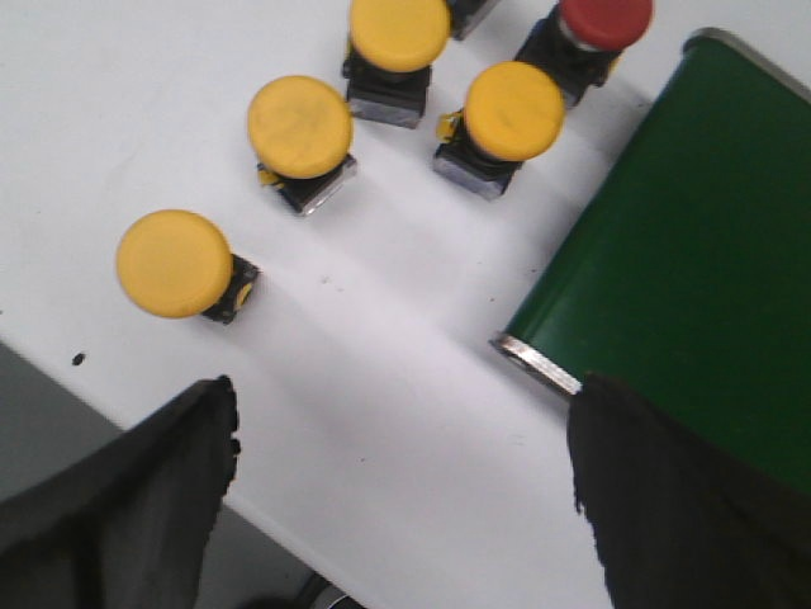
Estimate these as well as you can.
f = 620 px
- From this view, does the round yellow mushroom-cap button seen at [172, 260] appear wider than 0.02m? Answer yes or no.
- yes
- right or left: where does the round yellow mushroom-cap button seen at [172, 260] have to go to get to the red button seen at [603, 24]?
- right
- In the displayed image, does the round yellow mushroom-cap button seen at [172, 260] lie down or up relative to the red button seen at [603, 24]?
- down
